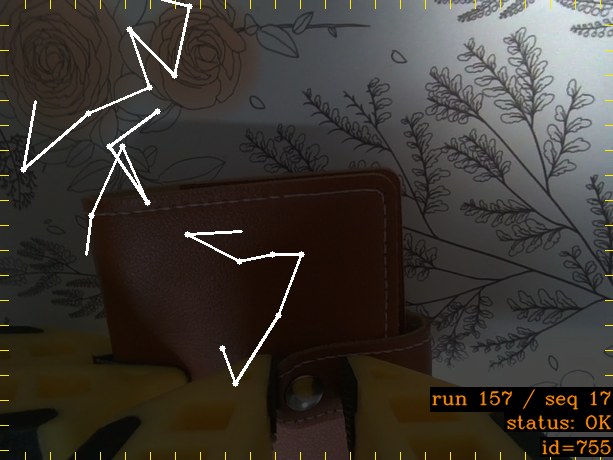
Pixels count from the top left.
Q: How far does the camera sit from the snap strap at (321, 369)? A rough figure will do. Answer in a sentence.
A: Its depth is about 90 millimeters.
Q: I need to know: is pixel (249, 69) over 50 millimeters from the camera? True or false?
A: true
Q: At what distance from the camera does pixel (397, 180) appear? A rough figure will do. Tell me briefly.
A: Estimated at 85 millimeters.
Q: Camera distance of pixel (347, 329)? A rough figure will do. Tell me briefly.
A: Maybe 91 millimeters.
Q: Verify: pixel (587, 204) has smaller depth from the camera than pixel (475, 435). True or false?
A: false
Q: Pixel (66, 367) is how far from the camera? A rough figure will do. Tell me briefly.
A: 88 millimeters from the camera.
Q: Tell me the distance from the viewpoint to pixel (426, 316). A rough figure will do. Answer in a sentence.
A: I'd estimate 105 millimeters.
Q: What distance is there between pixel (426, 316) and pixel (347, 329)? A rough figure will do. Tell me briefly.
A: Estimated: 28 millimeters.
